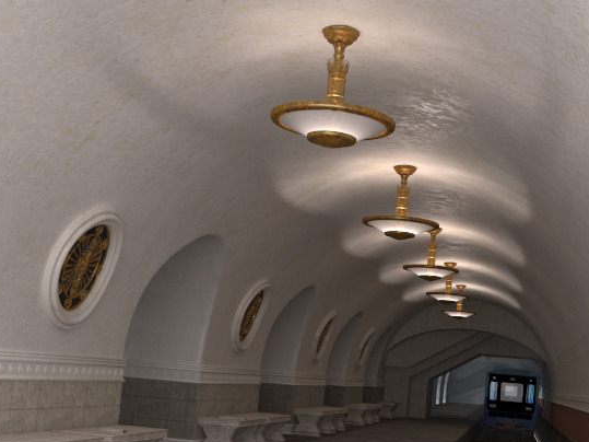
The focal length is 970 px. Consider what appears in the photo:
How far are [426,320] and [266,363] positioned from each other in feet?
42.2

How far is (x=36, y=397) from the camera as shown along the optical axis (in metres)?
8.97

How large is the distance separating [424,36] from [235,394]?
29.0 feet

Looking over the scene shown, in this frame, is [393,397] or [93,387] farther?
[393,397]

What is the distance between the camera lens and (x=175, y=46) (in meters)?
7.81

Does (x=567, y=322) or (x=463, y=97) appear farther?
(x=567, y=322)

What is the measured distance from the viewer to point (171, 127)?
9.13 m

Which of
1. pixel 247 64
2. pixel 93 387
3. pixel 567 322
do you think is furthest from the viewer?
pixel 567 322

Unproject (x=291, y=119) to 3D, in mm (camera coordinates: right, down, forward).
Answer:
(-21, -790, 7733)

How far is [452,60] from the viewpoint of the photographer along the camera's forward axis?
26.2ft

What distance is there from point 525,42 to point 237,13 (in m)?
2.22

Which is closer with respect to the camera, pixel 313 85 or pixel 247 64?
pixel 247 64

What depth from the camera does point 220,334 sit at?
14.1 m

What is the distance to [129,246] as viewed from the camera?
10.2 metres

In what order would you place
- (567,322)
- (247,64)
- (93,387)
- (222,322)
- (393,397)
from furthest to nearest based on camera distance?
(393,397) > (567,322) > (222,322) > (93,387) > (247,64)

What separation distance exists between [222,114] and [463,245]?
1037cm

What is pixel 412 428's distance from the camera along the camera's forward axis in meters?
25.5

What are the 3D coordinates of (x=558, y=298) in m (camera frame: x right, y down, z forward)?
(4.63, 1.34, 16.66)

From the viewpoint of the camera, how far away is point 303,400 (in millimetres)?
20135

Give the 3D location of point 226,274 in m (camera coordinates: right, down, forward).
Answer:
(-0.93, 0.73, 13.43)

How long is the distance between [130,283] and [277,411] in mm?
9209

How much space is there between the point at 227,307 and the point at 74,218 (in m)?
5.44

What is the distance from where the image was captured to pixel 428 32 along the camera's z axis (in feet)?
24.8
